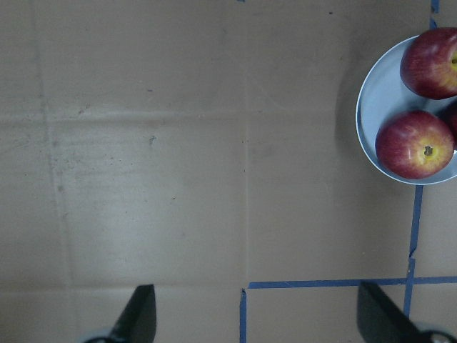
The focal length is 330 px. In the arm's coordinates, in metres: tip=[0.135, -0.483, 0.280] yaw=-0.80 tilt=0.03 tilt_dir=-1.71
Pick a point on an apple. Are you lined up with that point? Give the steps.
Apple: pixel (415, 143)
Going straight down, the gripper lands at: (236, 188)
Error right in the picture ≈ 0.196 m
Error up in the picture ≈ 0.058 m
Picture right, in the arm's axes = (cos(yaw), sin(yaw)) = (cos(-0.80), sin(-0.80)) = (0.697, -0.717)
Picture up, in the arm's axes = (-sin(yaw), cos(yaw)) = (0.717, 0.697)
Move = error right × picture right + error up × picture up = 0.196 × (0.697, -0.717) + 0.058 × (0.717, 0.697) = (0.178, -0.100) m
New position = tip + move = (0.135, -0.483) + (0.178, -0.100) = (0.313, -0.583) m
Length of the move = √(0.178² + (-0.100)²) = 0.204 m
Lined up (within 0.02 m)? 0.204 ≥ 0.02, so no
